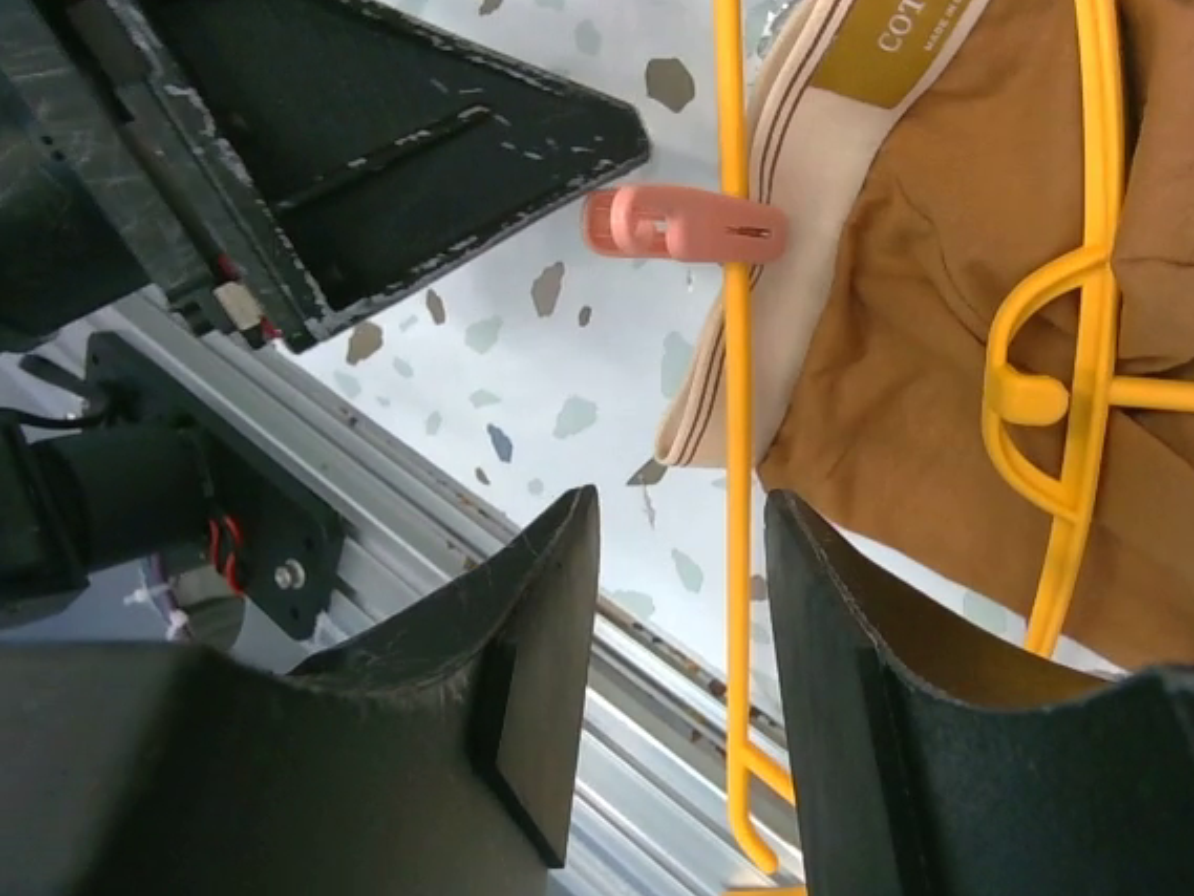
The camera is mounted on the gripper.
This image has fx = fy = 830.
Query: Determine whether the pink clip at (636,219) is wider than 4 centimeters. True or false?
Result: false
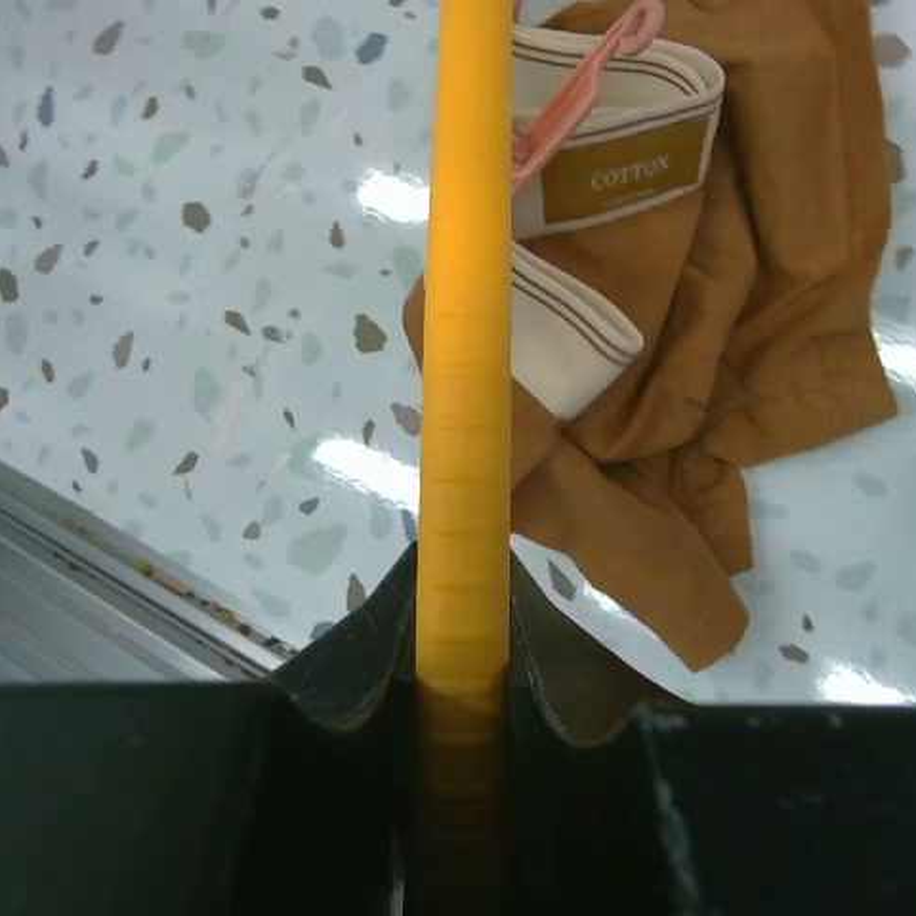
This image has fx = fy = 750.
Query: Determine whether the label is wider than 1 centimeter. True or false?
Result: true
